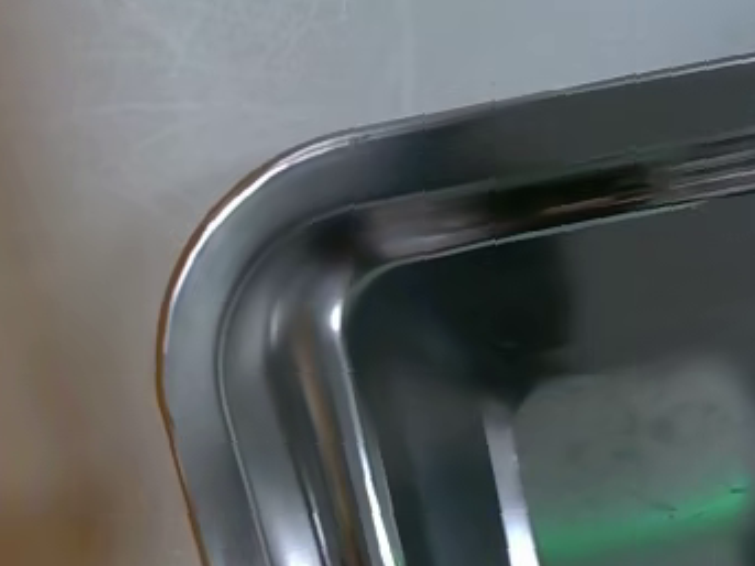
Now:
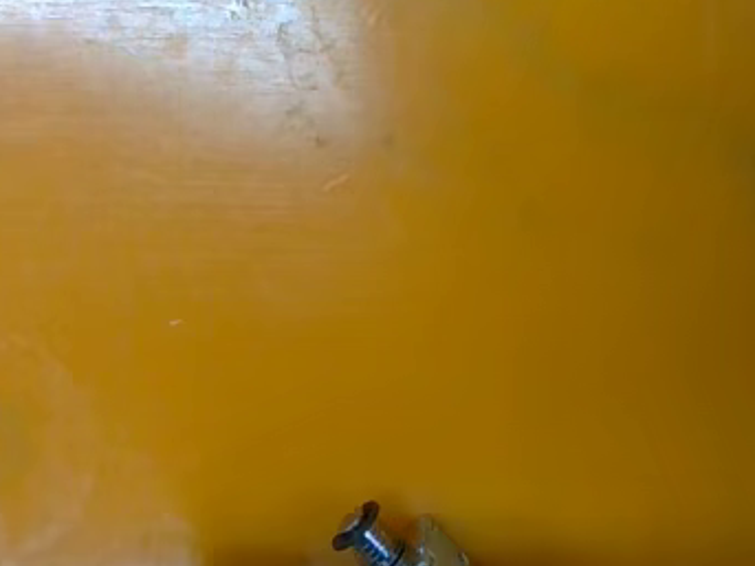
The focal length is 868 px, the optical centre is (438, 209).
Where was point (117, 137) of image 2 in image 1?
out of view
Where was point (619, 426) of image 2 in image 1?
out of view
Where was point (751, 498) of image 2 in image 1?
out of view
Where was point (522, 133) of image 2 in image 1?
out of view
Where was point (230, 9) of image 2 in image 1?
out of view
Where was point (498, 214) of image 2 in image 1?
out of view
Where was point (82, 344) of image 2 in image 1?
out of view
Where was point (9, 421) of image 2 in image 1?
out of view
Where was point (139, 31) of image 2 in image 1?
out of view
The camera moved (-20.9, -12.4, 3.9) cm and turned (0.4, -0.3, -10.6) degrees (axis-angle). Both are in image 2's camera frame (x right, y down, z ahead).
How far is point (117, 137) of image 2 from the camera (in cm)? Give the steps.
Same point in image 1: out of view, so can't triangulate
Estimated depth ≈ 9.9 cm
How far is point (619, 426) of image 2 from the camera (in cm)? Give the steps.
Same point in image 1: out of view, so can't triangulate
Estimated depth ≈ 10.6 cm
